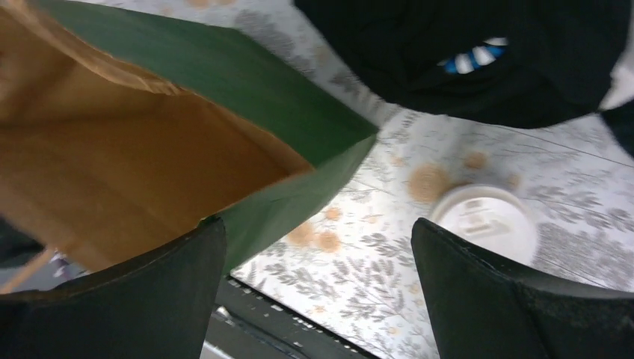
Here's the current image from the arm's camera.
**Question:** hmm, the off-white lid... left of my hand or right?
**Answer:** right

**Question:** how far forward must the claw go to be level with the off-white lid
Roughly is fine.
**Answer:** 7 cm

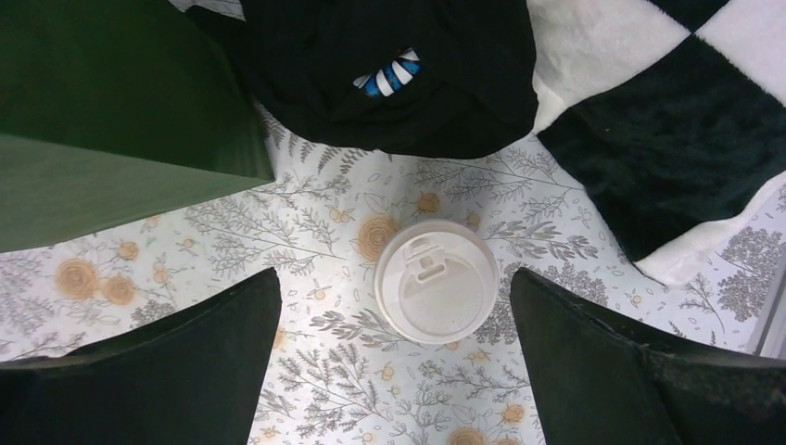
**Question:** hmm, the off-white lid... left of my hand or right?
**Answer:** right

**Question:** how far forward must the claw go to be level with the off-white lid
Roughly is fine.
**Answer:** 7 cm

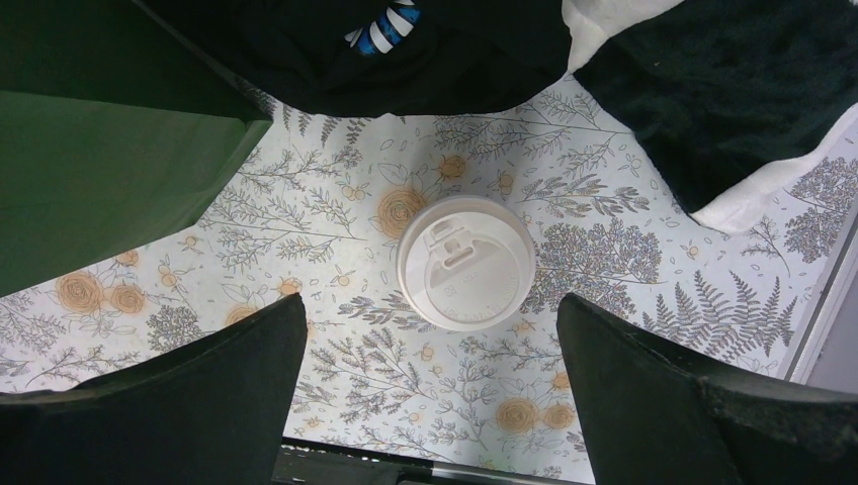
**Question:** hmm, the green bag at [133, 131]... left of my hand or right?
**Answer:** left

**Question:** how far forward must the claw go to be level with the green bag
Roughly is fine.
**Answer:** 7 cm

